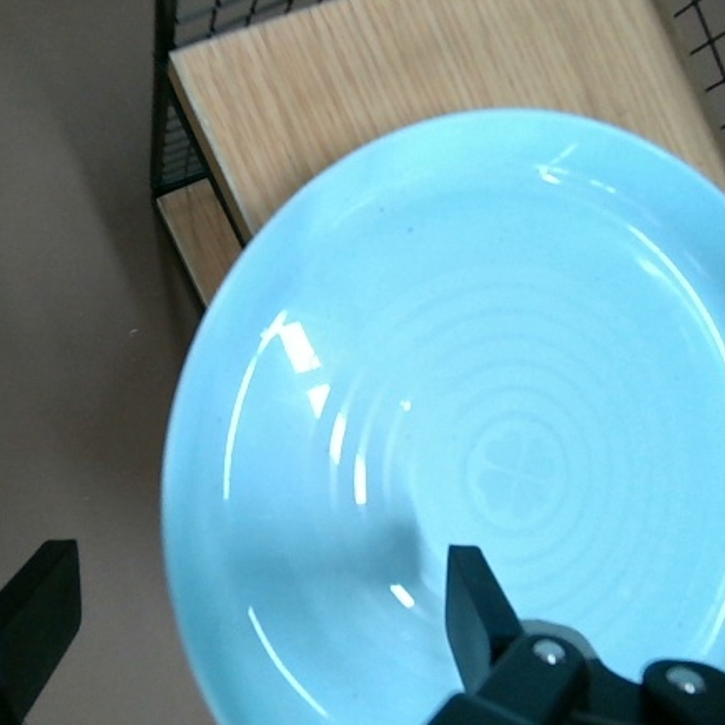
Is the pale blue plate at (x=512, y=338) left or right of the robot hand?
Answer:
right
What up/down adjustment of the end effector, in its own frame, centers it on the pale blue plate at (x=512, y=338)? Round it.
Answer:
6 cm up
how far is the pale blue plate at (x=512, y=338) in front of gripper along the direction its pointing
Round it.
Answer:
1 cm
